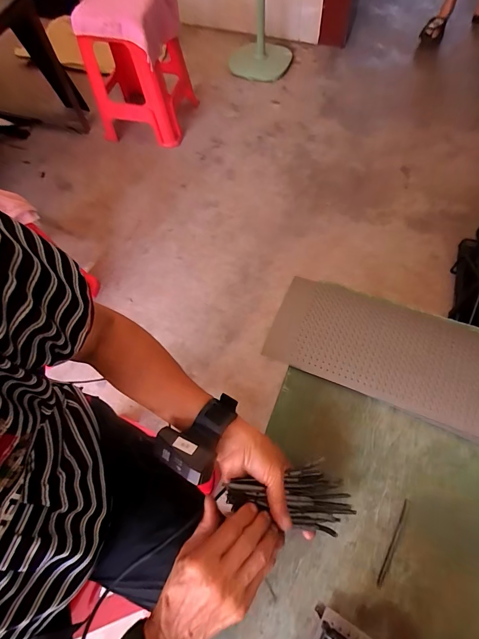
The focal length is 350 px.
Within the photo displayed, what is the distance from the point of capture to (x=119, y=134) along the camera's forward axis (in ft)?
4.93

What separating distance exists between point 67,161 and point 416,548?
5.671 ft

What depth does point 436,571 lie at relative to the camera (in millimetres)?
376

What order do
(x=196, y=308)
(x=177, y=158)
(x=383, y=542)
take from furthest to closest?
(x=177, y=158), (x=196, y=308), (x=383, y=542)

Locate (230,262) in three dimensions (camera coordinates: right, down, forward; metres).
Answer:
(-0.033, -0.208, 1.273)

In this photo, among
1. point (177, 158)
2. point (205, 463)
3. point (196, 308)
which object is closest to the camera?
point (205, 463)

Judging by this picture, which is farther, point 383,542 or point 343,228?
point 343,228

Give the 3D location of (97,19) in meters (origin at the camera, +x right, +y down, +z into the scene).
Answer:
(-0.473, -0.999, 1.186)

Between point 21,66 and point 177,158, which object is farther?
point 21,66

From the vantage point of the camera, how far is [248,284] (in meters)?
1.23

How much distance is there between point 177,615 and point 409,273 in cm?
122.3

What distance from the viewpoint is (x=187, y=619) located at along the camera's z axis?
0.29m

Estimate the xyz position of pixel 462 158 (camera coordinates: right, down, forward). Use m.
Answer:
(0.941, -0.680, 1.446)

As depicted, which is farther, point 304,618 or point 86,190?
point 86,190

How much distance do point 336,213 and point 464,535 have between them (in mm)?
1227

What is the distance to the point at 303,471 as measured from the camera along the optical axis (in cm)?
38.8

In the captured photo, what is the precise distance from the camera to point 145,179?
55.72 inches

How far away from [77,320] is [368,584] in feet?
1.37

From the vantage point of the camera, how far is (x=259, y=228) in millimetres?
1346

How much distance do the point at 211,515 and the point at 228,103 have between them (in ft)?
5.77

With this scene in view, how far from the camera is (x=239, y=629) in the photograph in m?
0.36

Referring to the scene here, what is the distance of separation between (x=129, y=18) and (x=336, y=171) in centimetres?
90.0

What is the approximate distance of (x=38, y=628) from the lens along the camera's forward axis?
37.9cm
